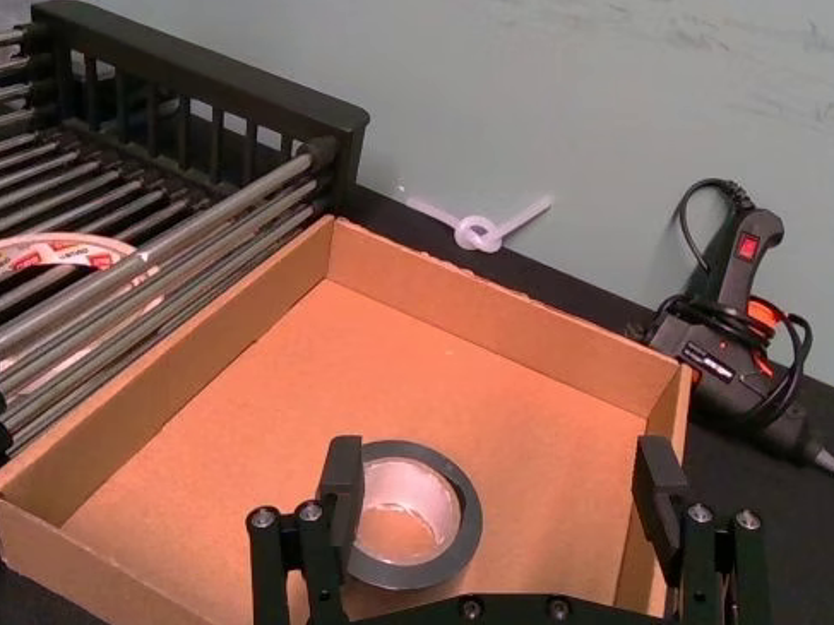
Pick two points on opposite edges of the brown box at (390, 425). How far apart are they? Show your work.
Actual size ≈ 25.3 cm
Opposite edges: (13, 462), (686, 397)
Size in the image = sqrt((686 - 13)^2 + (462 - 397)^2) = 676 px
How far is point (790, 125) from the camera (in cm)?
34.4
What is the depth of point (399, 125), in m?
0.439
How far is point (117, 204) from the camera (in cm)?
37.7
